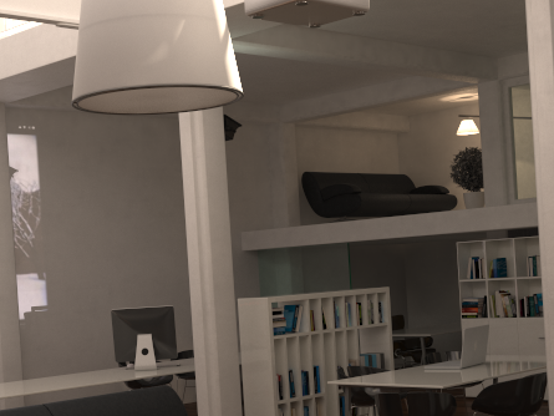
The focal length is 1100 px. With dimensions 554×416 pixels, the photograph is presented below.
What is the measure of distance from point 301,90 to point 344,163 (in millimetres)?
3590

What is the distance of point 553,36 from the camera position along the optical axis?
385 inches

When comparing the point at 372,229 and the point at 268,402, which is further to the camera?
the point at 372,229

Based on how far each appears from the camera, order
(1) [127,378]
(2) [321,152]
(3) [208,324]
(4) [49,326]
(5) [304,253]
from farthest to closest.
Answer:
(2) [321,152]
(5) [304,253]
(4) [49,326]
(1) [127,378]
(3) [208,324]

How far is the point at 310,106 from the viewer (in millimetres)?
20424

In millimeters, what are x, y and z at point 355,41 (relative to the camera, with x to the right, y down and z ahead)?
(1056, -2237, 15198)

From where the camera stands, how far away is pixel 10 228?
1653 cm

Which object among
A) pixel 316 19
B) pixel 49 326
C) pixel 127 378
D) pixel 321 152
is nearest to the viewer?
pixel 316 19

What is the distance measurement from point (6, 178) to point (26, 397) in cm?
339

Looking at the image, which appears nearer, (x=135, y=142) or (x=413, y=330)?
(x=135, y=142)

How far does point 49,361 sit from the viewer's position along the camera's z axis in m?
17.2

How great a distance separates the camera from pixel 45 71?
47.4 feet

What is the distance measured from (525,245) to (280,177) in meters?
5.51

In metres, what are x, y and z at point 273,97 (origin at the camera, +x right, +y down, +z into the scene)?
(-0.07, -1.97, 20.04)

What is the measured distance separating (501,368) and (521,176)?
18.2 feet

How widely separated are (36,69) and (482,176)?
7961 millimetres

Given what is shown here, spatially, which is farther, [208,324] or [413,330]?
[413,330]

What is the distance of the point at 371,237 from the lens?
59.9ft

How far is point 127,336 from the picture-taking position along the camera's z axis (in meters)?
15.4

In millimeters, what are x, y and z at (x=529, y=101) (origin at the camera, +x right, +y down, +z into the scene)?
(3923, -1639, 17459)

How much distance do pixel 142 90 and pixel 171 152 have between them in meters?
11.0

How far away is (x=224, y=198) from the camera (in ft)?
43.3

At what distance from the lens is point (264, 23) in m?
12.6
